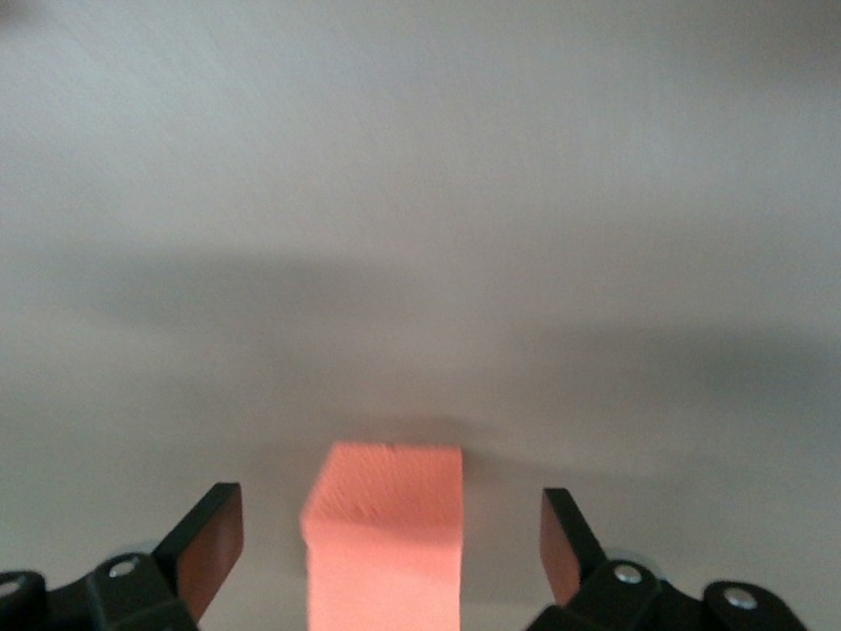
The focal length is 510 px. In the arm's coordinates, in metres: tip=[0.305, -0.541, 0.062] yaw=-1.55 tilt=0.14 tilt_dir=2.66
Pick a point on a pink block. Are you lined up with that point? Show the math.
Pink block: pixel (384, 512)
Where the gripper would land: (412, 424)
Gap right in the picture ≈ -0.007 m
Gap up in the picture ≈ -0.017 m
Picture right, in the arm's axes = (cos(yaw), sin(yaw)) = (cos(-1.55), sin(-1.55)) = (0.021, -1.000)
Picture up, in the arm's axes = (-sin(yaw), cos(yaw)) = (1.000, 0.021)
Move = gap right × picture right + gap up × picture up = -0.007 × (0.021, -1.000) + (-0.017) × (1.000, 0.021) = (-0.017, 0.007) m
Goal = tip + move = (0.305, -0.541) + (-0.017, 0.007) = (0.288, -0.534) m
Distance to move = √((-0.017)² + 0.007²) = 0.018 m
Lined up (within 0.02 m)? 0.018 < 0.02, so yes
